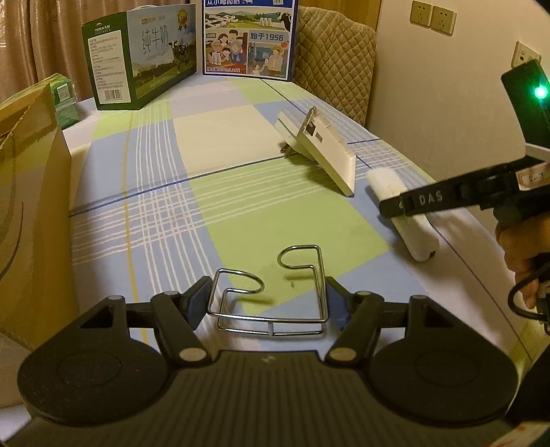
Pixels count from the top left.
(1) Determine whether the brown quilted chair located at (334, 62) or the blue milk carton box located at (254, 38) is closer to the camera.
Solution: the blue milk carton box
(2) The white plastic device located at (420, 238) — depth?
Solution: 20.7 centimetres
